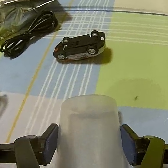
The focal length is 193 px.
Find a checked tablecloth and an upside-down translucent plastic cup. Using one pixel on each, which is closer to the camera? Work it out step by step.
Checked tablecloth: at (141, 39), depth ≈ 25.1 cm
Upside-down translucent plastic cup: at (89, 136), depth ≈ 12.2 cm
Comparison: 12.2 < 25.1
Closer: upside-down translucent plastic cup
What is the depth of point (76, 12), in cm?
30.6
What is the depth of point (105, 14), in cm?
29.3
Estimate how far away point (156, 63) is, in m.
0.22
